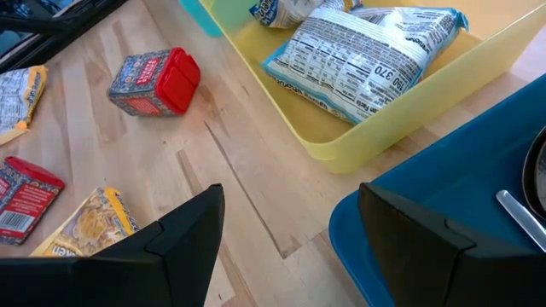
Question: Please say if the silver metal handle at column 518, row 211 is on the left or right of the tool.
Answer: right

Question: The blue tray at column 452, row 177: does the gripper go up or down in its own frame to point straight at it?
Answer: down

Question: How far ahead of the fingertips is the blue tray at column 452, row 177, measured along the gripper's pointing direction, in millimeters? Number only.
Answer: 65

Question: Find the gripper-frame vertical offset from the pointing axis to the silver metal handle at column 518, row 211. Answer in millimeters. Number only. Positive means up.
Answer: -34

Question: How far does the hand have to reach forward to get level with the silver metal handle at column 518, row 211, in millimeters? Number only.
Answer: 42

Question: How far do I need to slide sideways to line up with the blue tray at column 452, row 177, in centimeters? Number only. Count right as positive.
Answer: +10.7

